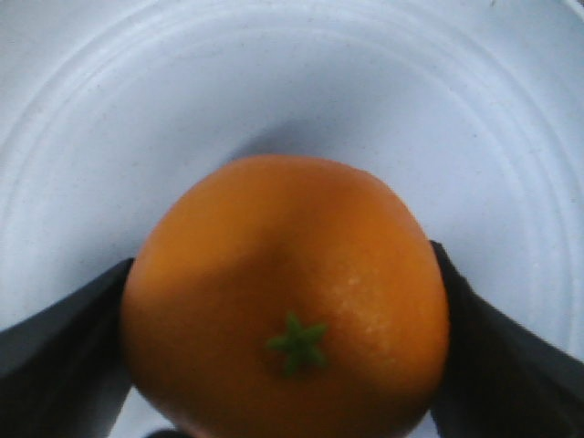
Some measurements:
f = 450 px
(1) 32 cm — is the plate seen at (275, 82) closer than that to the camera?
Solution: yep
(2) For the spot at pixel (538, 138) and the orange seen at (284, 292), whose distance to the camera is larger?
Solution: Seen from the camera, of the spot at pixel (538, 138) and the orange seen at (284, 292) the further one is the spot at pixel (538, 138).
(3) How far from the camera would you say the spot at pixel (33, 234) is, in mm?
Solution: Measured from the camera, the spot at pixel (33, 234) is 147 mm away.
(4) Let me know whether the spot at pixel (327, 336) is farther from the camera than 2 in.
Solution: yep
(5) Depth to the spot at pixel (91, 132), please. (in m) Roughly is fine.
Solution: Along the camera's viewing axis, the spot at pixel (91, 132) is 0.15 m out.
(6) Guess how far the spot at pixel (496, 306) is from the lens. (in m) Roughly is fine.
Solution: In camera coordinates, the spot at pixel (496, 306) has a depth of 0.15 m.
